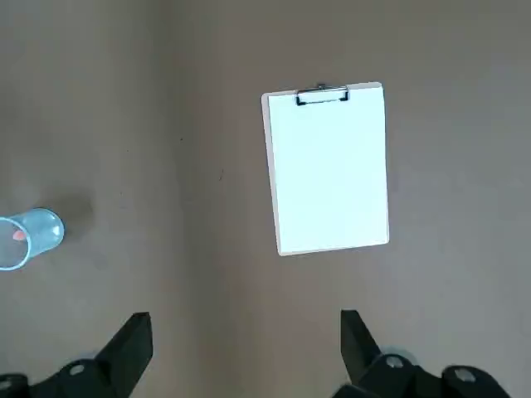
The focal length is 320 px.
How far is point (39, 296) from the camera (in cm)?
63.0
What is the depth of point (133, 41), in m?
0.56
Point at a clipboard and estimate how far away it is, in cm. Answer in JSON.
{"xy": [326, 167], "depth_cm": 60.6}
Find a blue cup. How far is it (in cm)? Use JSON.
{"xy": [26, 238], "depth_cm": 51.4}
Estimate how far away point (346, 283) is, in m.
0.64
